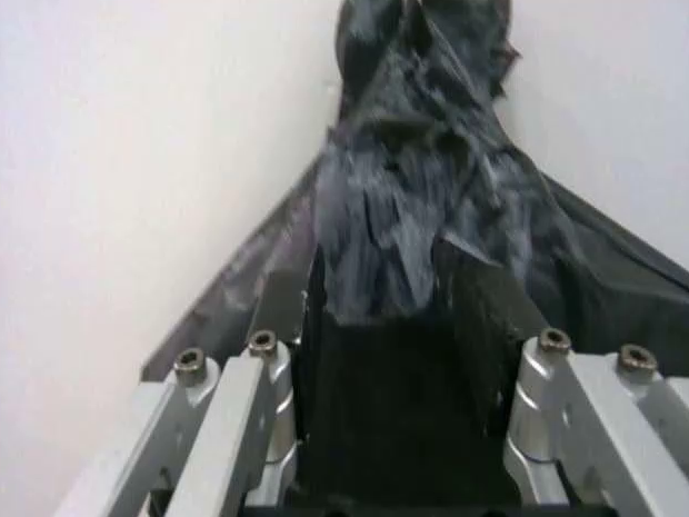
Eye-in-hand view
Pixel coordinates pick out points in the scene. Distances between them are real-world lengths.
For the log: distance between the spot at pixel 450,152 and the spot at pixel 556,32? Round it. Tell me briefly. Somewhere around 0.08 m.
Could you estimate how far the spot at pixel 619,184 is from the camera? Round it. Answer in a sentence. The depth is 0.17 m.
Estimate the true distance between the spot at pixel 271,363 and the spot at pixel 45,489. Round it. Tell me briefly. approx 0.34 m
